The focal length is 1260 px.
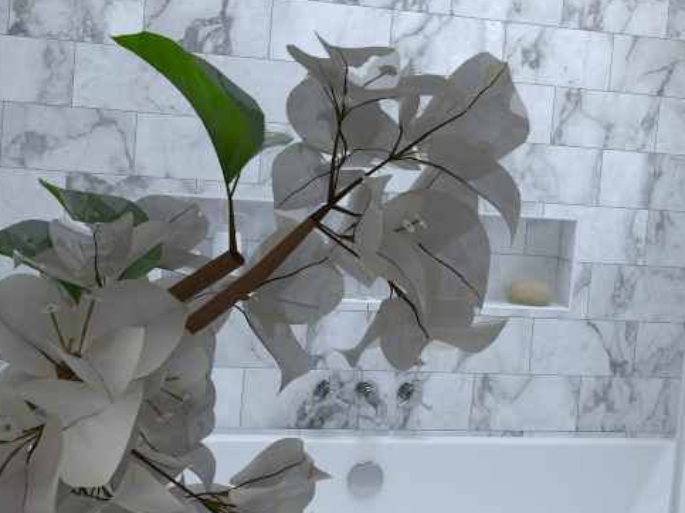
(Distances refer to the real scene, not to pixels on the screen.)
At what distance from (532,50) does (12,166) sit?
2.27 meters

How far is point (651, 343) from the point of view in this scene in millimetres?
4918

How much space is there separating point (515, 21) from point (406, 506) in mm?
2149

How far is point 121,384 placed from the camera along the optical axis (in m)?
0.34

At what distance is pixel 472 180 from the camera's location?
0.40 metres

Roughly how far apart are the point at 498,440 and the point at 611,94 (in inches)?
62.6

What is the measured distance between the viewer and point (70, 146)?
17.6ft

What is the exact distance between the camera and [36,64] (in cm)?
545

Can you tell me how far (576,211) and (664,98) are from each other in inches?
25.7

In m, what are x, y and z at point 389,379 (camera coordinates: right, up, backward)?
(0.18, -0.48, -4.93)

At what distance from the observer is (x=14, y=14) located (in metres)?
5.50

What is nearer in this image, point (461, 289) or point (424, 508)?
point (461, 289)

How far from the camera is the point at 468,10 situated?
546 cm

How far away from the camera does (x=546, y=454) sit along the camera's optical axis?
4.72 meters

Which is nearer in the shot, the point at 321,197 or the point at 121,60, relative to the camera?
the point at 321,197

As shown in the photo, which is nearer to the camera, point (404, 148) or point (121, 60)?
point (404, 148)

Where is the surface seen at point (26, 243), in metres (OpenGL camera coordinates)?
(-0.11, 0.00, -0.43)

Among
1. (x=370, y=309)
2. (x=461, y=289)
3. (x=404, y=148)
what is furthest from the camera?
(x=370, y=309)

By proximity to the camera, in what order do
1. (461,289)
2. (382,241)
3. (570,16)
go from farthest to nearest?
(570,16), (461,289), (382,241)

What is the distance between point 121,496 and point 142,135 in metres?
5.10

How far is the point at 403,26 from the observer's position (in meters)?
5.46

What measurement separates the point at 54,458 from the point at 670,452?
180 inches

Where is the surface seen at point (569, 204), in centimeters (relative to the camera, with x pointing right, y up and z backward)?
(94, 21, -516)
